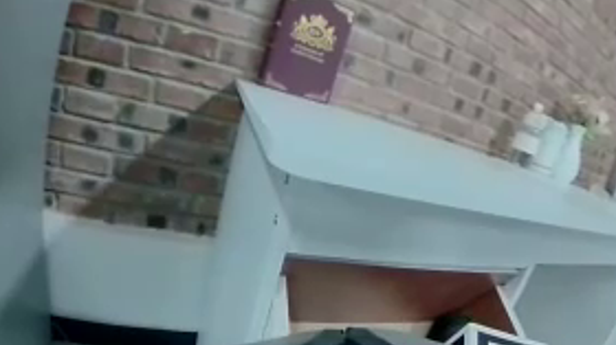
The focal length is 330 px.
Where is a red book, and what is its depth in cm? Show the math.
Location: (309, 47)
Edge pixels: (271, 35), (341, 56)
Apparent size = √((341 - 271)² + (56 - 35)²) = 73 px
True size ≈ 15.5 cm
Distance = focal length · true size / apparent size = 330 · 15.5 / 73 = 70.1 cm
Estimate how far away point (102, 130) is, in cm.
61.1
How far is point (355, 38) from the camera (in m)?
0.766
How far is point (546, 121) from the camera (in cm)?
95.8
